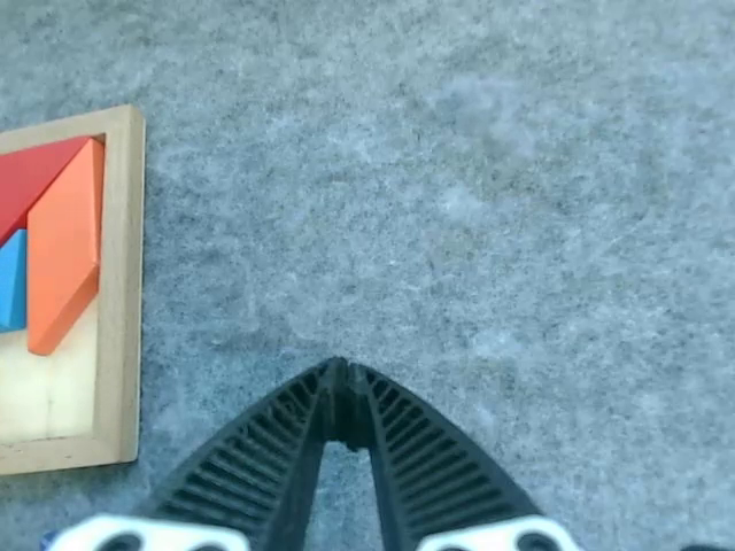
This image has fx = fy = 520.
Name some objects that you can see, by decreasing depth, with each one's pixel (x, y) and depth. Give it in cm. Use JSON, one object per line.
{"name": "red triangle block", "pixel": [25, 175], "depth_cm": 17.8}
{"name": "blue block", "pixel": [14, 251], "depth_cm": 16.9}
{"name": "orange parallelogram block", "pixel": [64, 225], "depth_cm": 16.9}
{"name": "wooden puzzle tray", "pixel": [70, 343], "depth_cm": 16.6}

